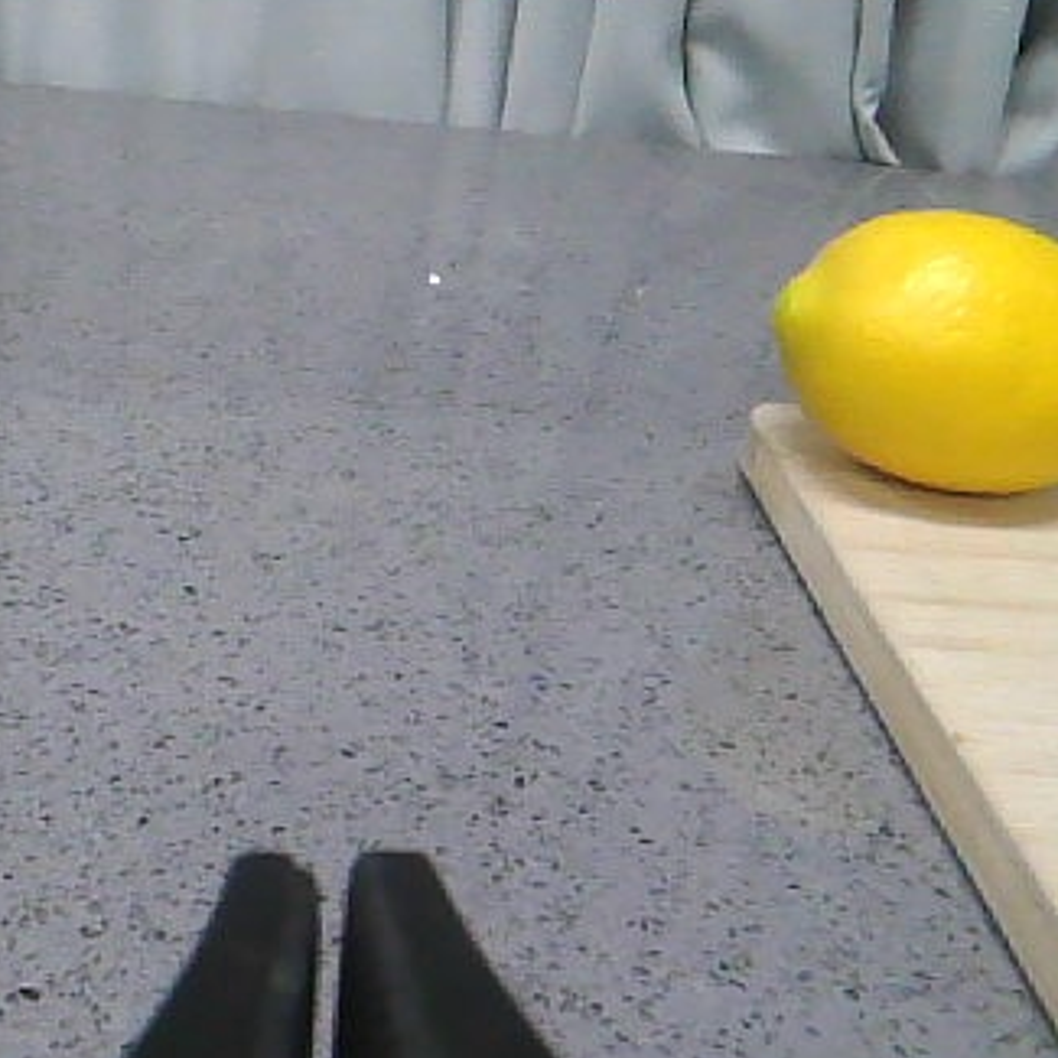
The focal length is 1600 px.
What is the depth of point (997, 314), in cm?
35.3
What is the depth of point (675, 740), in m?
0.320
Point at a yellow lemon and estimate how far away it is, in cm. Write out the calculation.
Pixel: (961, 349)
Opposite edges: (961, 213), (961, 493)
Size in pixels = 493 − 213 = 280 px
True size ≈ 6.4 cm
Depth = focal length × true size ÷ size in pixels = 1600 × 6.4 ÷ 280 = 36.6 cm
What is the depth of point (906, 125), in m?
0.733
